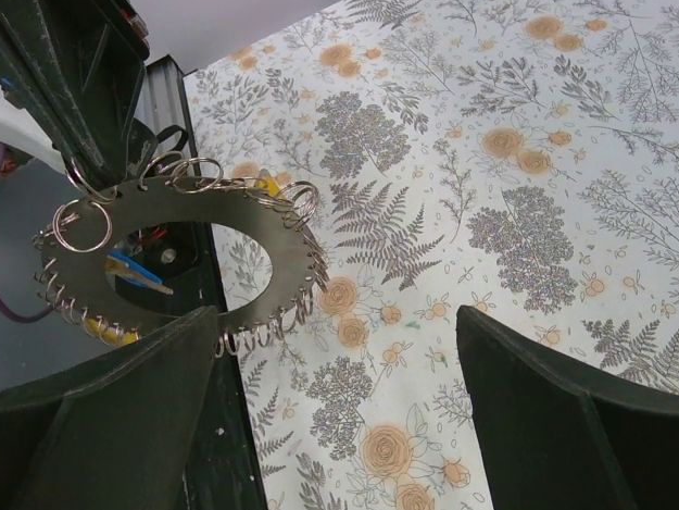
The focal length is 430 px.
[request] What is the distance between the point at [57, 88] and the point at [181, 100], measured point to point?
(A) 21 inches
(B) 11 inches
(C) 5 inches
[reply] (A)
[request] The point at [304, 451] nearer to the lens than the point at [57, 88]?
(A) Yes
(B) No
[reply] (B)
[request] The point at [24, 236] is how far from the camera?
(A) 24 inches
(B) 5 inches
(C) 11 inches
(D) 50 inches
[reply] (A)
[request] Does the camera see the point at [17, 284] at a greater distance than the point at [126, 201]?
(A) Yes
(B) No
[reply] (A)
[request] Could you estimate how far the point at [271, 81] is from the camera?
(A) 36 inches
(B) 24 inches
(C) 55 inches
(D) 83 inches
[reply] (B)
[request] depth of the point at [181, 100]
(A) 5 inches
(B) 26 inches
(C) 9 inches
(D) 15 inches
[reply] (B)
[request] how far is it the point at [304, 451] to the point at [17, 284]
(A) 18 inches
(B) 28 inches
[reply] (A)
